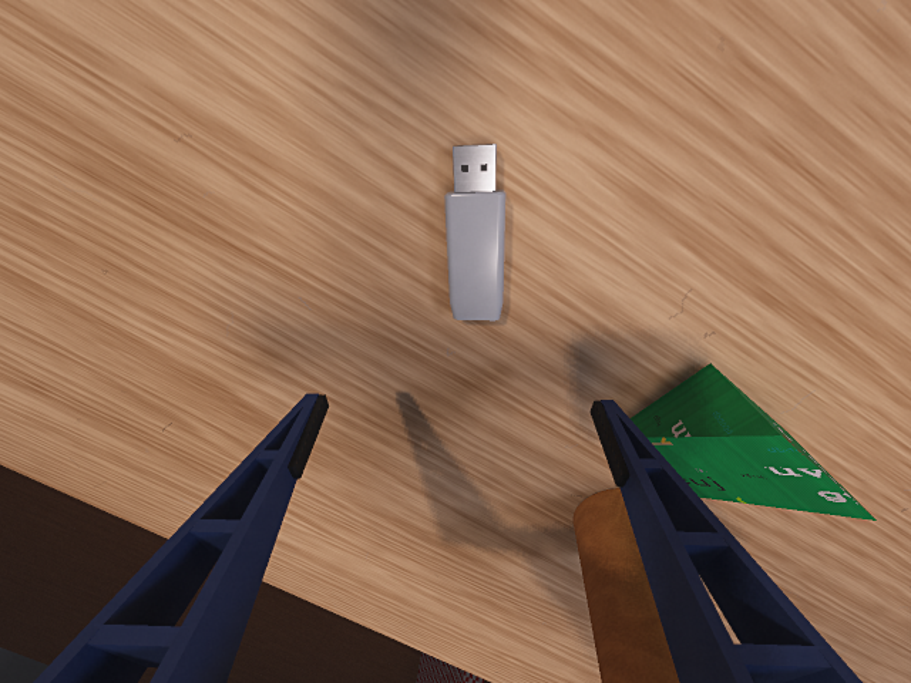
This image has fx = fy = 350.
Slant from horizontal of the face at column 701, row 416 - 90 deg
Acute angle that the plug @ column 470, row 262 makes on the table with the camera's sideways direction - 88 deg
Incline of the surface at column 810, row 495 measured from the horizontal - 37 deg
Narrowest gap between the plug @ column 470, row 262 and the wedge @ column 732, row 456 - 6.8 centimeters
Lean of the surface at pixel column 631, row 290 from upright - 90 deg
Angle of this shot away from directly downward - 29 deg
